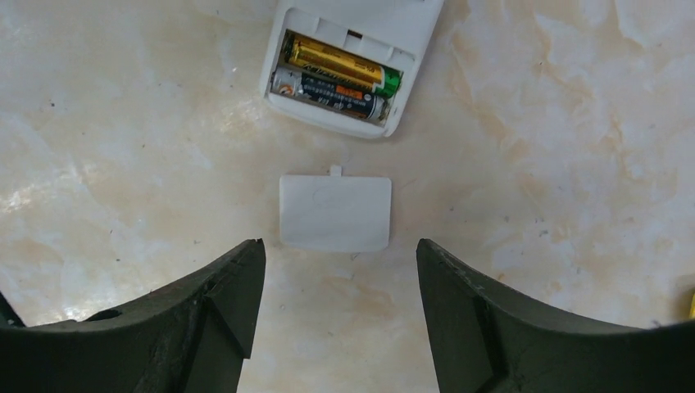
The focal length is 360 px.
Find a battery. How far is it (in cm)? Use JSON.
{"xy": [315, 56], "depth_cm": 13.0}
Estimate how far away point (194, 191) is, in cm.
16.2
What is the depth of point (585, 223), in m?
0.164
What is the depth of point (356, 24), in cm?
12.4
